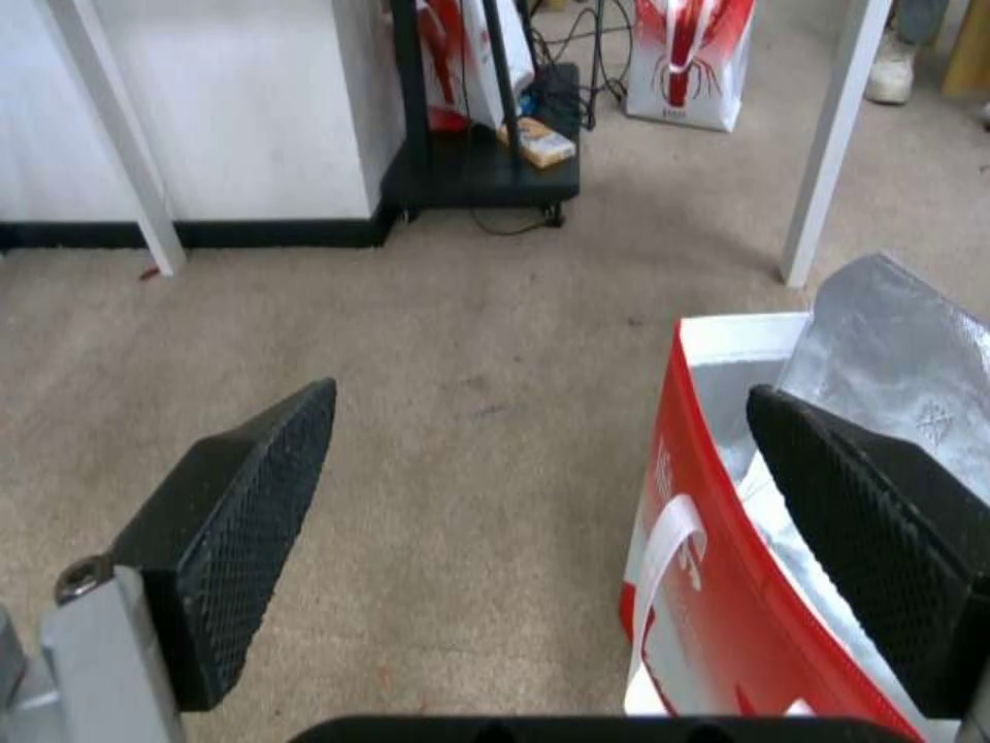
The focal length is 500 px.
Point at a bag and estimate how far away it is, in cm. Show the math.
Pixel: (689, 60)
Edge pixels: (632, 54), (746, 66)
Span in pixels = sqrt((746 - 632)^2 + (66 - 54)^2) = 115 px
Actual span ≈ 29.2 cm
Depth = focal length * actual span / span in pixels = 500 * 29.2 / 115 = 127.0 cm
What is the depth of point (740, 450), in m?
0.380
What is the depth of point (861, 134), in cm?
125.0
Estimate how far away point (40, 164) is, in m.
1.033
